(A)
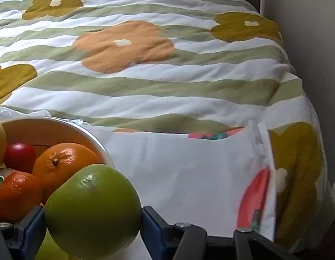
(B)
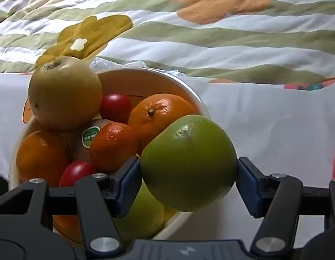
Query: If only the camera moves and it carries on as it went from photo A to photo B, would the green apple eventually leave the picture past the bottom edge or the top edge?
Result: the top edge
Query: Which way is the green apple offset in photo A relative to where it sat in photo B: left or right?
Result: left
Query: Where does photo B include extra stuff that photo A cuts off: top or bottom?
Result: bottom
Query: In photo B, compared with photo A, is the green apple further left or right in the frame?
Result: right
